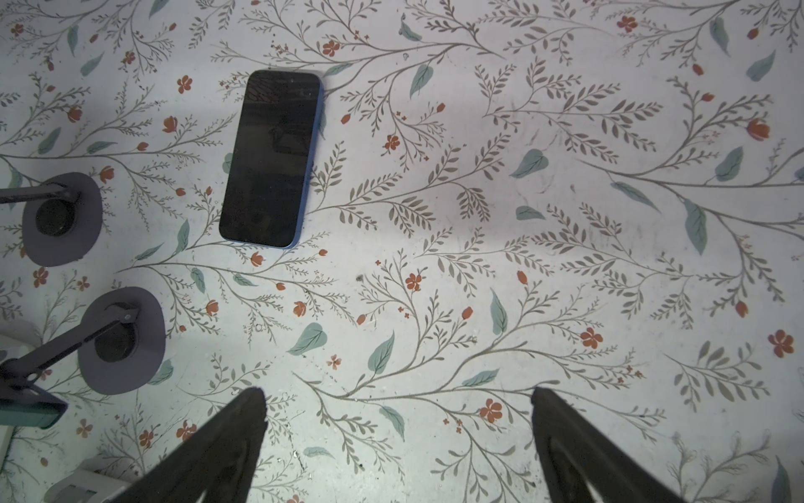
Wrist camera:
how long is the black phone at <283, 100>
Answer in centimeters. ~14.5 cm
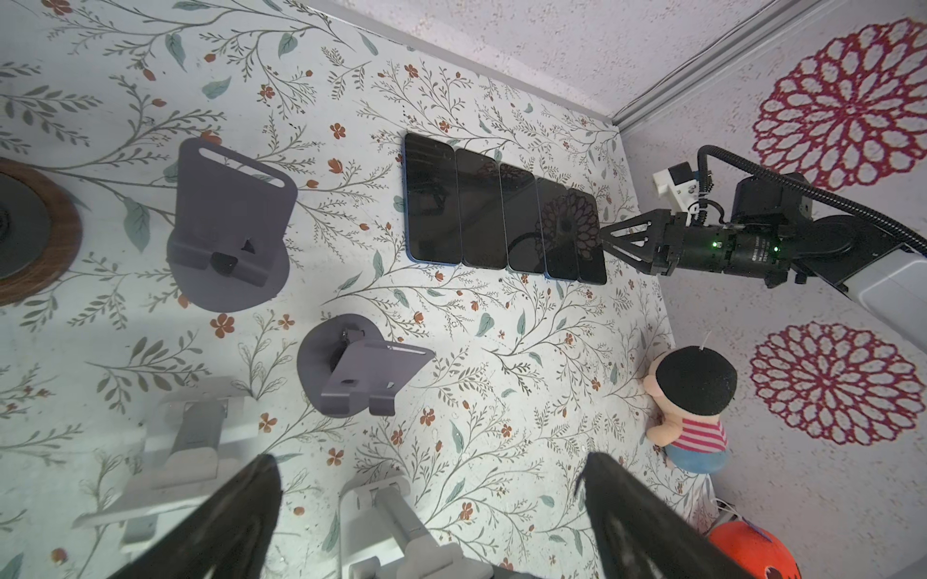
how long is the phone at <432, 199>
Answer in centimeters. ~14.5 cm
